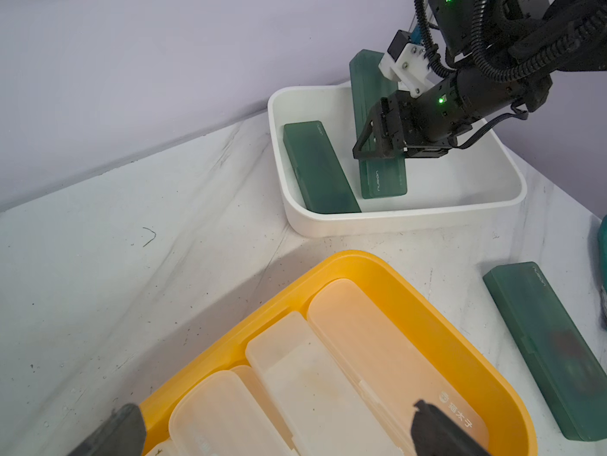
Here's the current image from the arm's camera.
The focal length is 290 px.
Would you say the green case located at 591,413 is wider than 6 inches? nope
Estimate the distance between the camera and the yellow tray. Roughly is fine. Reply in plain English. 12 inches.
